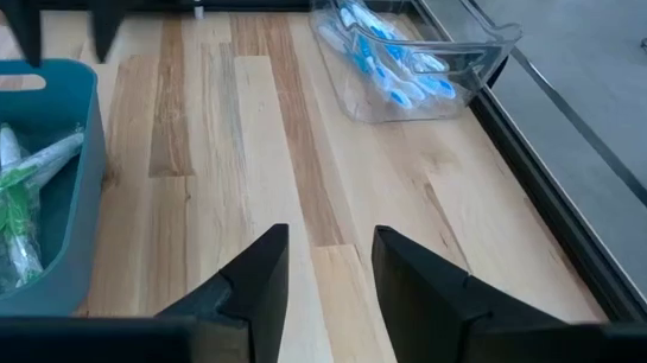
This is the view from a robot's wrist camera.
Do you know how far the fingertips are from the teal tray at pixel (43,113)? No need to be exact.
33 cm

